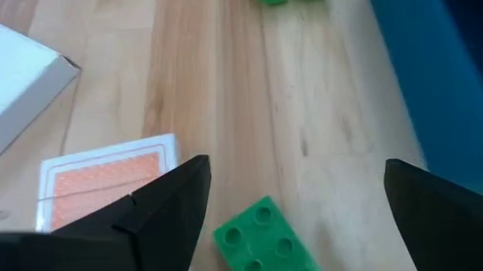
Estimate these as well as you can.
State the distance between the gripper fingertips and the green brick at <270, 250>. -> 6 cm
So if I just push forward from here, do I pass within 4.2 cm of the orange-backed card at <104, 182>? -> No
For the white box at <1, 106>, what's the left/right correction for the gripper? -> 16 cm to the left
Does the TCP fall short of the white box at <1, 106> after 5 cm along its heading? -> Yes
what's the forward distance to the orange-backed card at <104, 182> from the fingertips along the tool axis -> 4 cm
